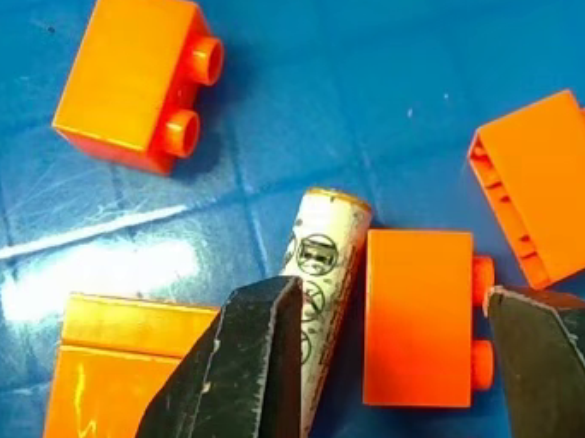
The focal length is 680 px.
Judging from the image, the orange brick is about 1.2 inches long.
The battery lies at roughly 4.6 inches from the camera.
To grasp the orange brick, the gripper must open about 0.7 inches.
